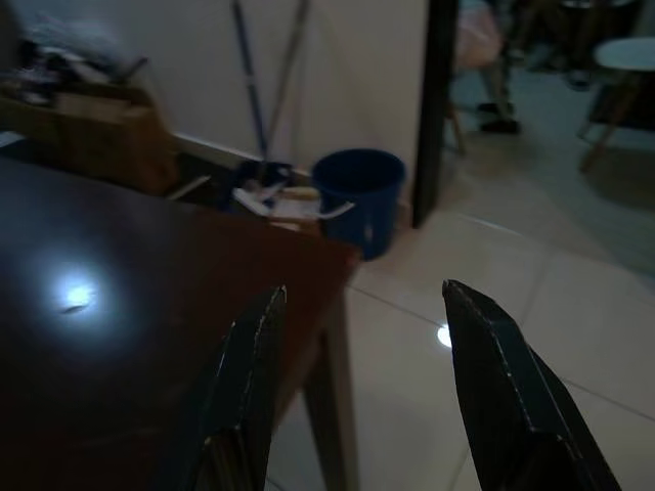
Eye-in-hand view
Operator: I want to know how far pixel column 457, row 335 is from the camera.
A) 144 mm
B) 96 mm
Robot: B) 96 mm
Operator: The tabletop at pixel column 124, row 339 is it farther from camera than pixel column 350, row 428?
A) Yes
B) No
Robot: B) No
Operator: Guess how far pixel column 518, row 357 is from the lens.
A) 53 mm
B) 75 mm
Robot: B) 75 mm
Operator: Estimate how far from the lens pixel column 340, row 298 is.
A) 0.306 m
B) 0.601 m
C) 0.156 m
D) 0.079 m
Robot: A) 0.306 m
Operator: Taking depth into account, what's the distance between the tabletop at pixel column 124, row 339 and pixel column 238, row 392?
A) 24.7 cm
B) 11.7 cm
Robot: A) 24.7 cm
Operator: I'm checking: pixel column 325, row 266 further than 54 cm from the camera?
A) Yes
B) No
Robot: B) No
